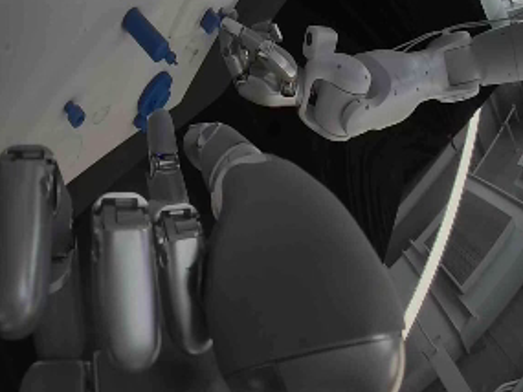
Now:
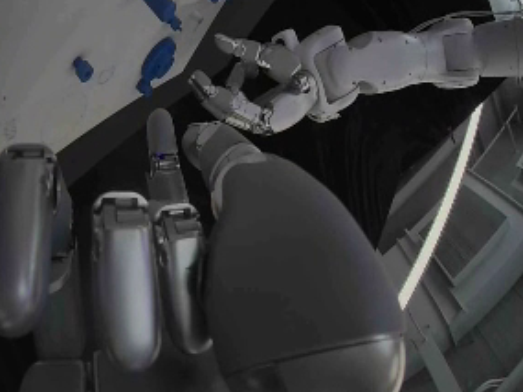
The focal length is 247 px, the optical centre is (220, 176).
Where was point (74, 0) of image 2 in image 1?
[61, 45]
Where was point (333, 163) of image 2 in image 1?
[334, 182]
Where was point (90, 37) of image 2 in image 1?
[81, 81]
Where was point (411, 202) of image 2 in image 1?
[415, 212]
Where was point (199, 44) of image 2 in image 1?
[195, 75]
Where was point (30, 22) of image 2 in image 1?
[15, 72]
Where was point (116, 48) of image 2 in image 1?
[109, 88]
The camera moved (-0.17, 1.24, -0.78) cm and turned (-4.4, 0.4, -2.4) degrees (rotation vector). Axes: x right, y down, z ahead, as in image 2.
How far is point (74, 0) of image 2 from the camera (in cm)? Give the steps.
In image 1: (61, 45)
Lens distortion: too large to triangulate
Estimated depth ≈ 12.6 cm
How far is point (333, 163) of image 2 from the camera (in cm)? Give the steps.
In image 1: (334, 182)
Lens distortion: too large to triangulate
Estimated depth ≈ 125.2 cm
